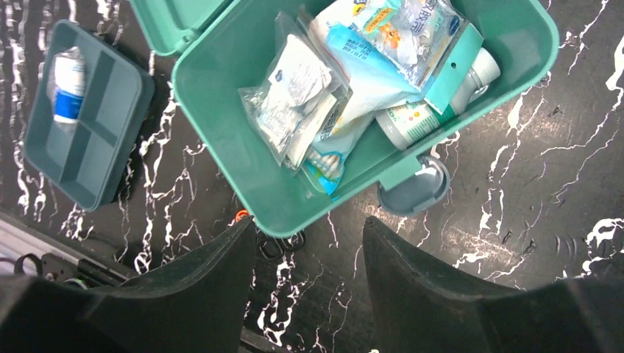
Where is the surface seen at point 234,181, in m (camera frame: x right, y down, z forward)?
(-0.058, 0.001, 0.238)

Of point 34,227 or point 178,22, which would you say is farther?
point 34,227

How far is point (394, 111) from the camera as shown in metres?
0.264

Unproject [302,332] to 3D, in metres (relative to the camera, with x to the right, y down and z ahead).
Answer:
(-0.012, 0.186, 0.388)

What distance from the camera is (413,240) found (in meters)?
0.327

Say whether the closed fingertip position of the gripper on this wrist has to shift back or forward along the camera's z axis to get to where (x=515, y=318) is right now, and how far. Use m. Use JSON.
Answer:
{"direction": "back", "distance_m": 0.106}

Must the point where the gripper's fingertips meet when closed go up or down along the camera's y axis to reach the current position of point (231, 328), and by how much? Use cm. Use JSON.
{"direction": "down", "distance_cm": 3.0}

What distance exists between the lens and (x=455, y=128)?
184 millimetres

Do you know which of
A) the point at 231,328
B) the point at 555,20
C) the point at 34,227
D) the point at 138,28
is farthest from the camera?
the point at 34,227

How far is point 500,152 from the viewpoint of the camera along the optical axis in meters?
0.289

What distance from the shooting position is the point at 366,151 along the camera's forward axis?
325mm

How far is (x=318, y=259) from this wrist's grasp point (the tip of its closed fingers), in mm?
228

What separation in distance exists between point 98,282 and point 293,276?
33.7 cm

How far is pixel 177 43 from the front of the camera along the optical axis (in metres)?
0.233

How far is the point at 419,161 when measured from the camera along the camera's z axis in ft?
0.671

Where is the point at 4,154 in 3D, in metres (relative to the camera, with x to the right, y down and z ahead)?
(-0.508, -0.042, 0.520)

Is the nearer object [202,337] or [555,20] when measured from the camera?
[202,337]

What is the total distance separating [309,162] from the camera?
1.064 ft

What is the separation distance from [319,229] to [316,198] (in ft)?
0.219

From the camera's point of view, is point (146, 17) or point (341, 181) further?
point (341, 181)

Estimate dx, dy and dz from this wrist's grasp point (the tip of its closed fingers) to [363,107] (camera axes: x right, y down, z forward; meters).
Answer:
(0.040, -0.074, 0.093)

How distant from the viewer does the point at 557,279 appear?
290 millimetres

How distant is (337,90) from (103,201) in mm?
379

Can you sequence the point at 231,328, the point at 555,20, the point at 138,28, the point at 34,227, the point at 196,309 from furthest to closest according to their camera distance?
1. the point at 34,227
2. the point at 138,28
3. the point at 555,20
4. the point at 231,328
5. the point at 196,309

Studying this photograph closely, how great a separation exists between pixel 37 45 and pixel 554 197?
67.1cm

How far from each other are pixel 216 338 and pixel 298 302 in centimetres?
31.1

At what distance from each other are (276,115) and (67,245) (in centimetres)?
45.6
